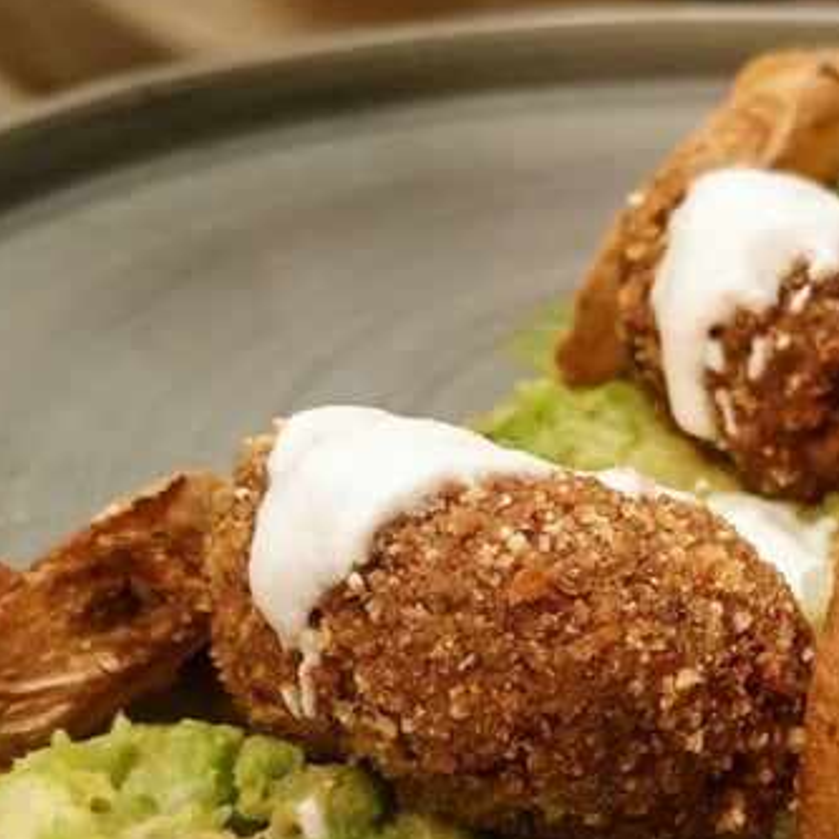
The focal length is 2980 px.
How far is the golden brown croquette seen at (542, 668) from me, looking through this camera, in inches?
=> 11 in
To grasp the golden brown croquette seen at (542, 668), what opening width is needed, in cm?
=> 3 cm
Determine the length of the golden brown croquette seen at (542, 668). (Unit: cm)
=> 5 cm
